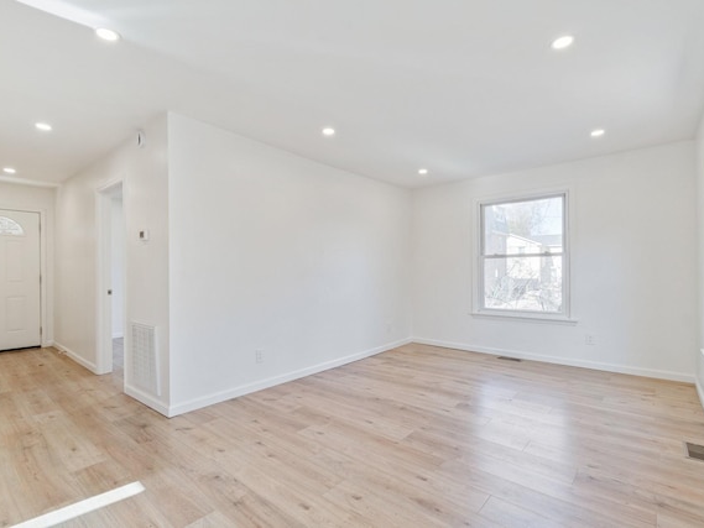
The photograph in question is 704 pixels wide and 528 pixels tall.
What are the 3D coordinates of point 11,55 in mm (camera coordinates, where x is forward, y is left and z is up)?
(2153, 2036, 1250)

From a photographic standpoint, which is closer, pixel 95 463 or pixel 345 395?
pixel 95 463

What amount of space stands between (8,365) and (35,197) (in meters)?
2.58

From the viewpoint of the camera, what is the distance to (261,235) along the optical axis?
12.2 feet

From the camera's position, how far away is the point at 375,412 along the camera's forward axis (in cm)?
311

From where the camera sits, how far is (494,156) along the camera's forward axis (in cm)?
433

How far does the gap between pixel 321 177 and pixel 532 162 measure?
8.56 feet

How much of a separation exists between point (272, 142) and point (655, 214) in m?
4.16

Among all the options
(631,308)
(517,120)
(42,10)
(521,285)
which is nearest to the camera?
(42,10)

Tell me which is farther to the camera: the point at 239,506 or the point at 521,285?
the point at 521,285

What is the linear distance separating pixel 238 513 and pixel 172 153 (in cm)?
265

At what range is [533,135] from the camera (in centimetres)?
367

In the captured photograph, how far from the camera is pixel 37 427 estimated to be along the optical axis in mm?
2768

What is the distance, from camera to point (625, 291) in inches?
166

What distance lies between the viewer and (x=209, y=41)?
2.09 metres

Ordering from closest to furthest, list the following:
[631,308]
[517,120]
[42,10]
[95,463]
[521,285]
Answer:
[42,10] → [95,463] → [517,120] → [631,308] → [521,285]

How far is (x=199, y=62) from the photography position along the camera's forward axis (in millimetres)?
2304

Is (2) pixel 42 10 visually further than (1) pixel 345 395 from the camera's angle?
No

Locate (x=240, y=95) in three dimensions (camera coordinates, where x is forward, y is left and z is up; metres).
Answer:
(2.75, 0.84, 1.27)

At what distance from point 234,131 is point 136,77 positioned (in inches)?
40.9

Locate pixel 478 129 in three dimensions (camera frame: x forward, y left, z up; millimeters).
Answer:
(3485, -1181, 1268)

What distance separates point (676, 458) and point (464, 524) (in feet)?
5.35

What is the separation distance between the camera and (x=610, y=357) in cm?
430
